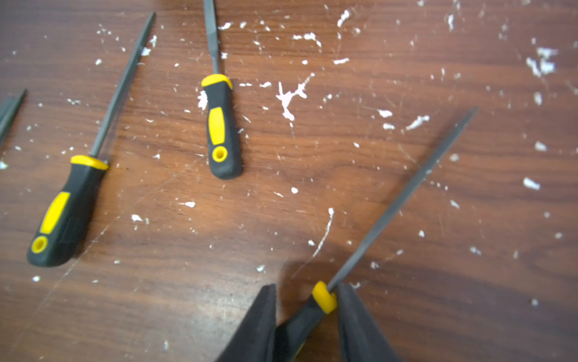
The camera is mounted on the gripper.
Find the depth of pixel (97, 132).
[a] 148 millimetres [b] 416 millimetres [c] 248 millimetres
a
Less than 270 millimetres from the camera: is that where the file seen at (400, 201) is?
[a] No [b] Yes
b
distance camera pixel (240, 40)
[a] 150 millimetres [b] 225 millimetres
a
